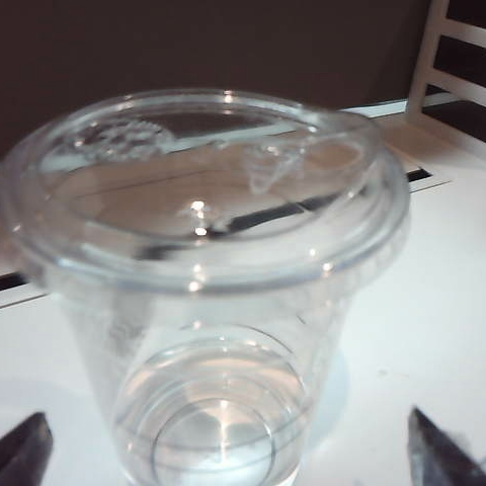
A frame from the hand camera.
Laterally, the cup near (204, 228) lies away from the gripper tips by 4.3 cm to the left.
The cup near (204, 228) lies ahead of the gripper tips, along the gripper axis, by 23.7 cm.
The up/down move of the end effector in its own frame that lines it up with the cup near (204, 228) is 7.5 cm down.
